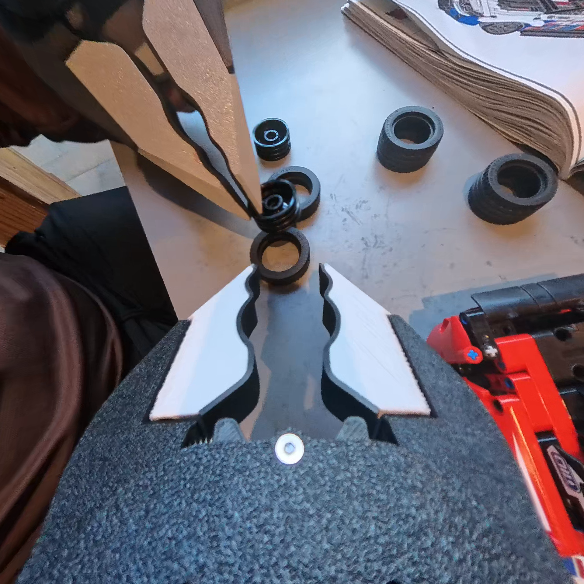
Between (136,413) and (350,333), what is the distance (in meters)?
0.067

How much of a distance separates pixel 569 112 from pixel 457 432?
22.9 centimetres

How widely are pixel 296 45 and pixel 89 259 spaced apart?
35.7 cm

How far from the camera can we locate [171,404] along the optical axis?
0.064m

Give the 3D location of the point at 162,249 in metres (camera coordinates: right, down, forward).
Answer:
(-0.103, -0.034, 0.196)

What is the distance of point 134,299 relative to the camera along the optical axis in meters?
0.340

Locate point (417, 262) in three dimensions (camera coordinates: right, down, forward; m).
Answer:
(0.089, -0.021, 0.175)

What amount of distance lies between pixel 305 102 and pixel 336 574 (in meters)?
0.289

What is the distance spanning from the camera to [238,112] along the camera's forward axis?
122 millimetres

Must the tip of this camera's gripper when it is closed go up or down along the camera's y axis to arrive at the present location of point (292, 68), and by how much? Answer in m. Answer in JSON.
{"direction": "up", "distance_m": 0.204}

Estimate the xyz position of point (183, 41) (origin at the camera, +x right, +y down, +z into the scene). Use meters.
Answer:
(-0.048, -0.111, 0.109)

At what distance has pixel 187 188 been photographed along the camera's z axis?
211mm

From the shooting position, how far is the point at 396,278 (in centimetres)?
17.3

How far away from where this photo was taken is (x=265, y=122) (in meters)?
0.205

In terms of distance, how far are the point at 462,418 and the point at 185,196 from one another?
0.229 metres

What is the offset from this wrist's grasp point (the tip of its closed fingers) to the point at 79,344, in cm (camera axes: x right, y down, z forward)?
(-20.1, 6.3, 8.0)

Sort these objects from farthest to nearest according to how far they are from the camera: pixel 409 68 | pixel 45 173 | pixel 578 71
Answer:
1. pixel 45 173
2. pixel 409 68
3. pixel 578 71

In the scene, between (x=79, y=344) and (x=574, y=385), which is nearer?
(x=574, y=385)

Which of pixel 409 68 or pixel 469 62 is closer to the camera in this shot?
pixel 469 62

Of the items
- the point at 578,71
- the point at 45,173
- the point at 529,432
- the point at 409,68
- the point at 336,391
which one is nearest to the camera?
the point at 336,391

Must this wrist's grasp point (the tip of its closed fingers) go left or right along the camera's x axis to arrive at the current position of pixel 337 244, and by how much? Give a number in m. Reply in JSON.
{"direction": "right", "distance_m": 0.035}

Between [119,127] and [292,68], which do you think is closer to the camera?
[119,127]

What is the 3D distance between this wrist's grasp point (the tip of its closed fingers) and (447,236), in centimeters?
11.9

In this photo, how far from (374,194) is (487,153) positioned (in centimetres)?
9.5

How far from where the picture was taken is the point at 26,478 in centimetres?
18.1

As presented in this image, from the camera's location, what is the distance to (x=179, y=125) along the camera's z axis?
12.6 cm

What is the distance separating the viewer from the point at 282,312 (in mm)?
173
